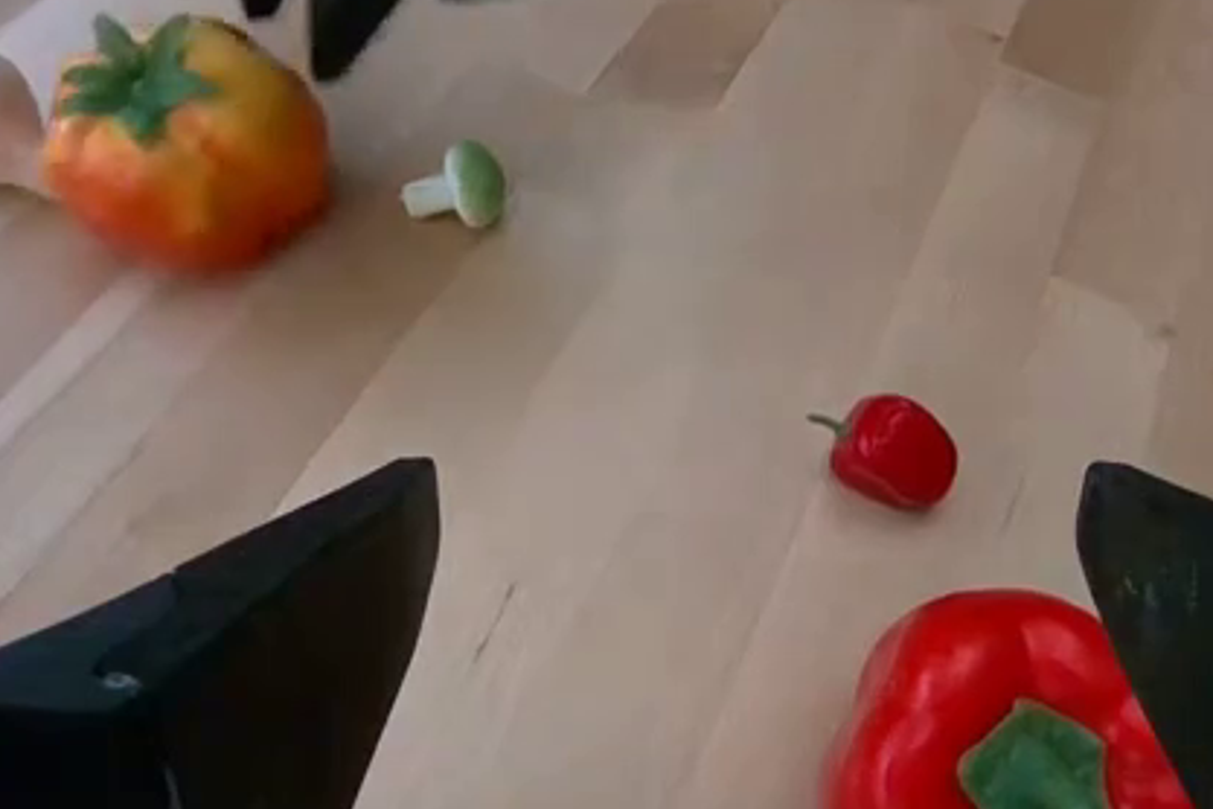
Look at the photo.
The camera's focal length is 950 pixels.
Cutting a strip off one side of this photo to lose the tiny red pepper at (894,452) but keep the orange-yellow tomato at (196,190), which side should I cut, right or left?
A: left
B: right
B
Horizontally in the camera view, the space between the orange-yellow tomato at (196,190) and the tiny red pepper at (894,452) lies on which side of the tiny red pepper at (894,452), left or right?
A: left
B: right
A
